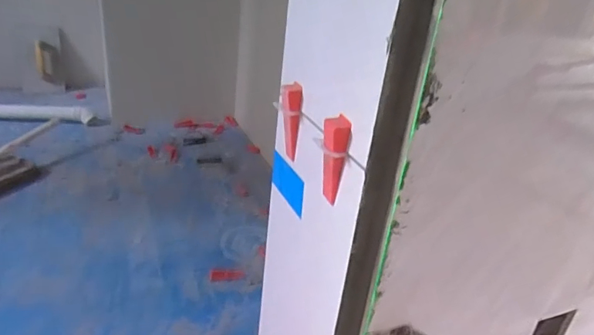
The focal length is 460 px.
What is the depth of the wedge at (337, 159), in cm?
39.0
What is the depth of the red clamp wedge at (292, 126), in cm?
47.1
